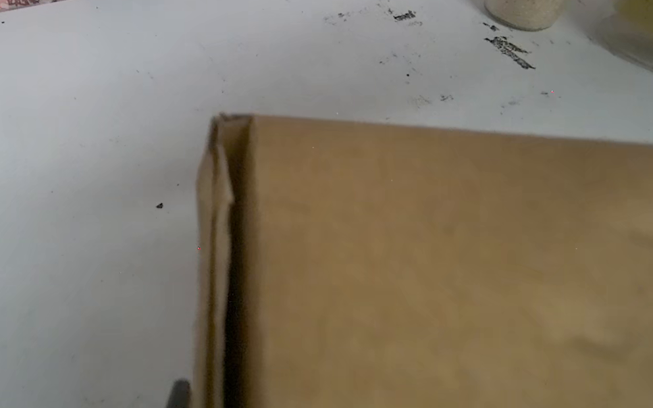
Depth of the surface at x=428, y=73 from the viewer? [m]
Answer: 0.391 metres
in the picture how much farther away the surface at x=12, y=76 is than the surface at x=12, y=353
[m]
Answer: 0.096 metres
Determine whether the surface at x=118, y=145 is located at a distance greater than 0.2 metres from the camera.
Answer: yes
